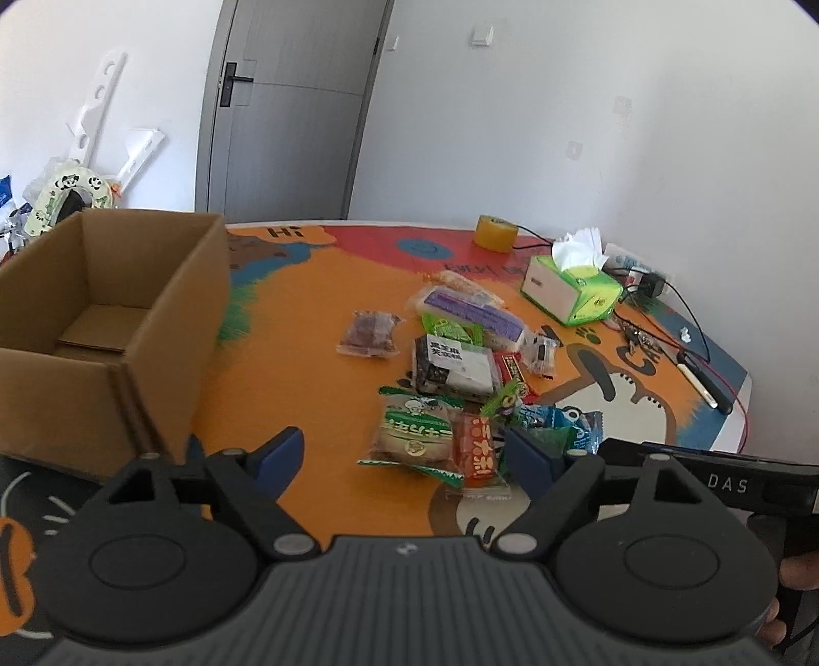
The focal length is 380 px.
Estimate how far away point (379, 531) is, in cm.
19.6
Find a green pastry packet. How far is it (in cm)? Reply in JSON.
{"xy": [415, 436], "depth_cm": 23.6}
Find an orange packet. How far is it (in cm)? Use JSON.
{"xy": [476, 451], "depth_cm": 23.3}
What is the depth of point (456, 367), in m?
0.292
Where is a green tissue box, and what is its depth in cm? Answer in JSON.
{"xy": [574, 290], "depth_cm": 44.9}
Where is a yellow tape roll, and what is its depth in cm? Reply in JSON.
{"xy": [494, 233], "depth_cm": 66.9}
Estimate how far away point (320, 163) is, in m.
1.847
